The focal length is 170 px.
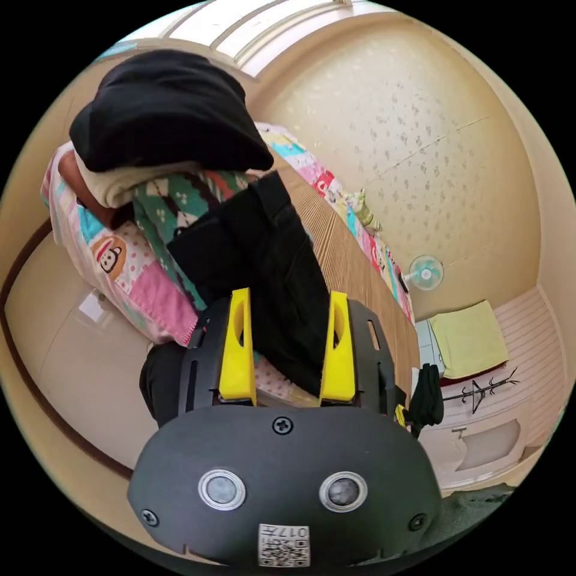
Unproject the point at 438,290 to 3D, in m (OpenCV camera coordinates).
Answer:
(2.015, -0.050, 1.767)

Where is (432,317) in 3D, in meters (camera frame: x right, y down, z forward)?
(2.189, 0.355, 2.022)

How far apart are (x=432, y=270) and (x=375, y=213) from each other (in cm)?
84.4

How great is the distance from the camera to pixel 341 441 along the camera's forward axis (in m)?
0.04

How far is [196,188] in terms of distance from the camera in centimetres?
18.7

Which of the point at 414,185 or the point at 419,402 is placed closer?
the point at 419,402

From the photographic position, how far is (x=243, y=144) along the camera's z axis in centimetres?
21.8

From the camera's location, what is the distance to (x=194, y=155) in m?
0.20

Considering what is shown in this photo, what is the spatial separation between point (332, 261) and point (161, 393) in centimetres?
64.5

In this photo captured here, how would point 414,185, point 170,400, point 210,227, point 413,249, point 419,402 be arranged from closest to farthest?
point 210,227 < point 170,400 < point 419,402 < point 414,185 < point 413,249

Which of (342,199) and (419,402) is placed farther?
(342,199)

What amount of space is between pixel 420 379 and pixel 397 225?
4.866 feet

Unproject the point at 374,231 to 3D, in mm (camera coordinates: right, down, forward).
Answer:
(799, -584, 1424)

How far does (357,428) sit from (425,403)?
48.45 inches

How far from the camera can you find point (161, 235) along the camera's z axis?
0.17 metres

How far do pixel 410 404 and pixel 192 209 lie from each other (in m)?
1.33

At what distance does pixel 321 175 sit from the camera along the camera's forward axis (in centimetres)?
114.2

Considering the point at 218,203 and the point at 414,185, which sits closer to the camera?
the point at 218,203

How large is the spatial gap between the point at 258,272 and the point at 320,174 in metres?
1.32

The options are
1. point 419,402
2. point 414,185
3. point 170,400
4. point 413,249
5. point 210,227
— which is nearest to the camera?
point 210,227

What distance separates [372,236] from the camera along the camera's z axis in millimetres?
1484

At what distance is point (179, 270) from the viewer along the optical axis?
0.18 metres

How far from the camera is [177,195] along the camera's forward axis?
0.17m
